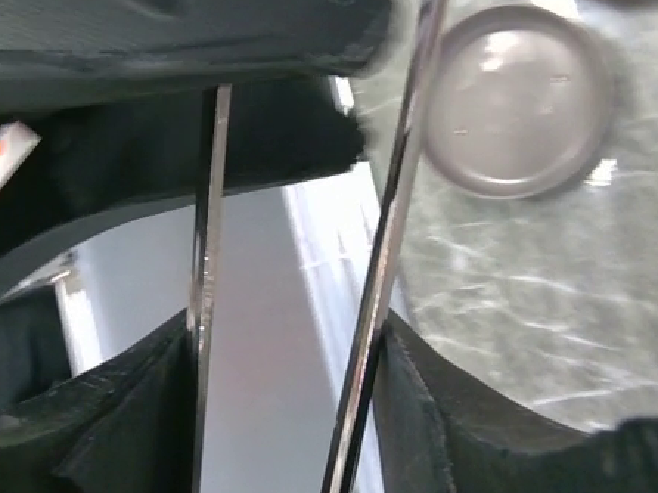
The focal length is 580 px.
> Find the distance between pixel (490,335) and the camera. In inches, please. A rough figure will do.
16 inches.
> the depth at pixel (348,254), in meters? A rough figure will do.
0.47 meters.
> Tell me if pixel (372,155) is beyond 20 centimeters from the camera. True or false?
True.
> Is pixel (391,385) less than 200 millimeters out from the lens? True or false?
True.
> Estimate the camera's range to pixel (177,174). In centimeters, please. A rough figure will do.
15 centimeters.
